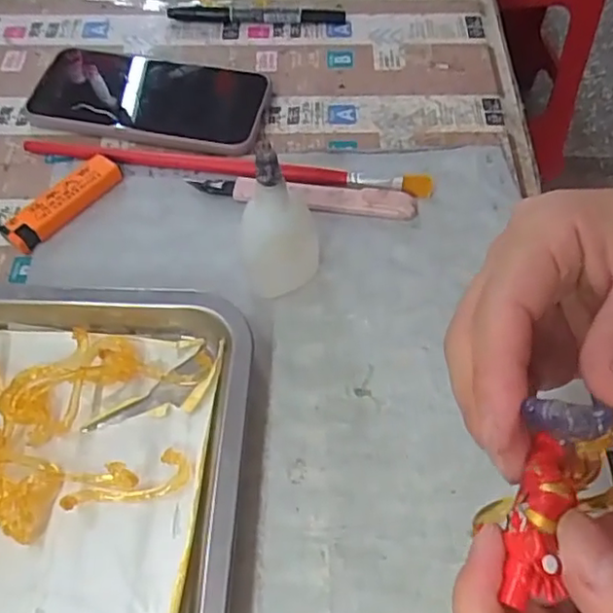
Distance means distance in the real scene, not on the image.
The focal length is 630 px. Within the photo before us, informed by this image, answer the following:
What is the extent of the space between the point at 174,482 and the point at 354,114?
27.9 cm

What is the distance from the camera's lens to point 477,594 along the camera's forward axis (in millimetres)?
145

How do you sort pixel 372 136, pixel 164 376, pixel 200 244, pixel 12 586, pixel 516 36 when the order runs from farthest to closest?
pixel 516 36, pixel 372 136, pixel 200 244, pixel 164 376, pixel 12 586

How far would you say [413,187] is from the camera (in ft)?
1.291

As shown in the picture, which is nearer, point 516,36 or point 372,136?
point 372,136

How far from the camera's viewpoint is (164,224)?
1.285 ft

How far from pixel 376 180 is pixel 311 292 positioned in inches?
3.60

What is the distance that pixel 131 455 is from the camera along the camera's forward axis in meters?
0.309

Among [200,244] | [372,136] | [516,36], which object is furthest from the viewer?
[516,36]

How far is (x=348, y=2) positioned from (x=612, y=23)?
161.9 cm

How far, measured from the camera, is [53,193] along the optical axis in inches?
15.30

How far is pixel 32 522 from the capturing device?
11.37 inches

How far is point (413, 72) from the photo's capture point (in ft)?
1.515

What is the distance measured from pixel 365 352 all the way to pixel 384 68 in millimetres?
242

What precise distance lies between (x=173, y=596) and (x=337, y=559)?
0.073m

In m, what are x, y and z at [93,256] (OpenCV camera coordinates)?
(-0.128, -0.030, 0.376)

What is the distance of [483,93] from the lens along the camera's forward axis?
448 mm

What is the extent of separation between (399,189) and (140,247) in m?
0.164

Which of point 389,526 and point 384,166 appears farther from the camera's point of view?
point 384,166

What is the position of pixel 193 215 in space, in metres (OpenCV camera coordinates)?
(-0.071, -0.057, 0.391)

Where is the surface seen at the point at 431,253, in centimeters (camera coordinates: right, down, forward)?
(7.5, -3.2, 37.3)

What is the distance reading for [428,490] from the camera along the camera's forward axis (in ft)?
0.981

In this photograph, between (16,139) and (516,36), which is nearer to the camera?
(16,139)
